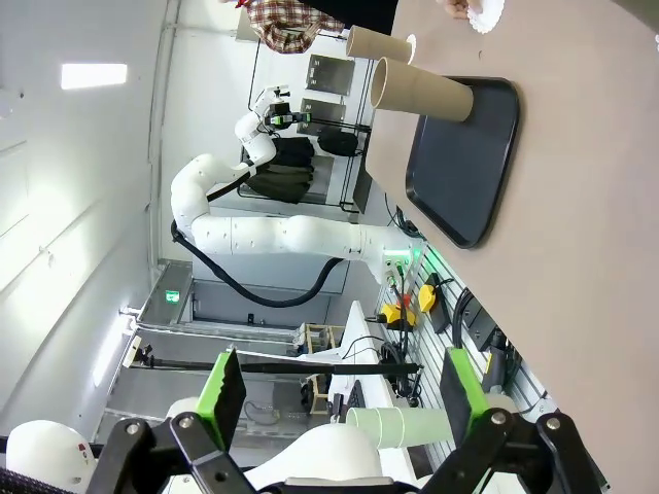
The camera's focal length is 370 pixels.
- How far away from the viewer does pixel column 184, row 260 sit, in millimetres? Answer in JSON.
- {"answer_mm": 4713}
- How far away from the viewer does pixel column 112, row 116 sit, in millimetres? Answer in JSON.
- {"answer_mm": 2631}
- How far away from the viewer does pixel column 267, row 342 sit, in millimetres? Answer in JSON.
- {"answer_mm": 3933}
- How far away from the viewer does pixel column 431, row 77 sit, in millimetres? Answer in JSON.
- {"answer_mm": 525}
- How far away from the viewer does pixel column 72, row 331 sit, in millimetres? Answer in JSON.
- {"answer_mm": 2352}
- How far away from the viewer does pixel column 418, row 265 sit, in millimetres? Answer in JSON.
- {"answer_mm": 1022}
